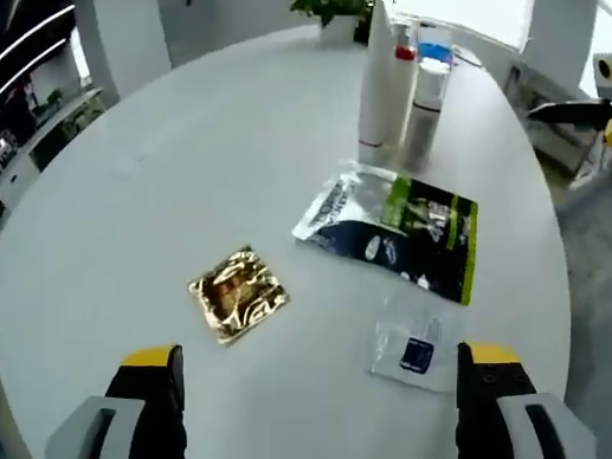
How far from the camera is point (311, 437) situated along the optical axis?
118 millimetres

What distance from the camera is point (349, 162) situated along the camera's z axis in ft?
0.891

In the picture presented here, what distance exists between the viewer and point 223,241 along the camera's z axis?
0.708 feet

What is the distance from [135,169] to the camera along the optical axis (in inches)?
12.19

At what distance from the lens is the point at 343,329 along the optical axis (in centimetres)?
16.3

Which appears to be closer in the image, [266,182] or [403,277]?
[403,277]

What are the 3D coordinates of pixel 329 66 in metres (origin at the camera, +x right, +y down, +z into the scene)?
(0.056, -0.411, 0.534)

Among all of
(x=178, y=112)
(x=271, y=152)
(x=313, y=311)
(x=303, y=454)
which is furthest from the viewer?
(x=178, y=112)

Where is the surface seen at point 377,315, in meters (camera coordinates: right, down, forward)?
(0.051, 0.061, 0.168)

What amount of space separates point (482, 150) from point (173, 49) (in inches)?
138.80

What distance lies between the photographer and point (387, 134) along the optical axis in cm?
23.7

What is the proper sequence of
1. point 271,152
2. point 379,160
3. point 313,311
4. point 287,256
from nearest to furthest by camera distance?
point 313,311 < point 287,256 < point 379,160 < point 271,152

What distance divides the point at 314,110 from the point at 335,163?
0.479ft

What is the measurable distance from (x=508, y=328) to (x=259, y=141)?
345mm

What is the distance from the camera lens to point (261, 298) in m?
0.181

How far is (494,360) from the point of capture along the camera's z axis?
0.231 ft

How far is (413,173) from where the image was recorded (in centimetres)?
25.9

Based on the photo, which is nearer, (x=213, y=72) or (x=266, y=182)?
(x=266, y=182)

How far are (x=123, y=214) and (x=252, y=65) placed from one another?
1.857 feet

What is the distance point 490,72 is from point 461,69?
138.9 centimetres

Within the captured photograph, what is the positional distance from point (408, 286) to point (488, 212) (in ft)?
0.463

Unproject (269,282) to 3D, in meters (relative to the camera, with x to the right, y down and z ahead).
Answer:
(-0.028, 0.040, 0.190)

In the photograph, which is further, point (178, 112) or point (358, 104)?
point (178, 112)
